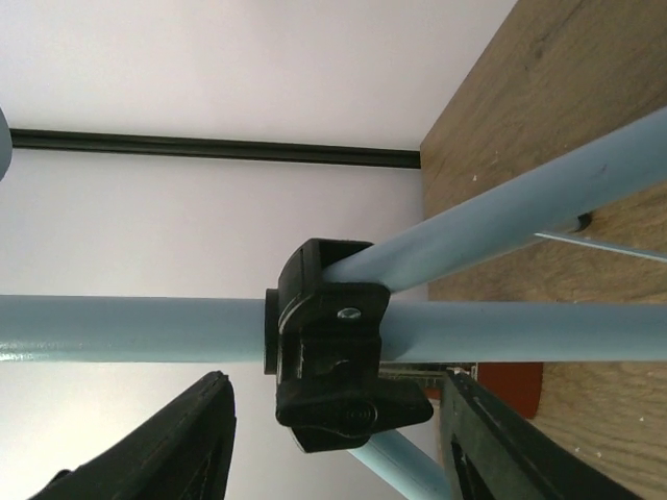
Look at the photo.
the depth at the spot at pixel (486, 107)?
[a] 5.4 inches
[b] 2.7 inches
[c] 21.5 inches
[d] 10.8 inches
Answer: c
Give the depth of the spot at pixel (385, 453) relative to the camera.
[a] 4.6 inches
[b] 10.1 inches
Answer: a
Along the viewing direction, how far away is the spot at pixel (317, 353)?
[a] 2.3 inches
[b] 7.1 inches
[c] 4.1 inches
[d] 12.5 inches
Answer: c
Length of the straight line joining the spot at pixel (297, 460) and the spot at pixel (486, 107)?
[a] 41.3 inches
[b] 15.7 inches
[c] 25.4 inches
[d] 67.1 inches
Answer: c
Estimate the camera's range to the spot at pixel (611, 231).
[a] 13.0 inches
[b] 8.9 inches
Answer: a
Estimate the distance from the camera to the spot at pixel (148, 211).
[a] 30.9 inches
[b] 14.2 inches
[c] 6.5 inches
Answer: a
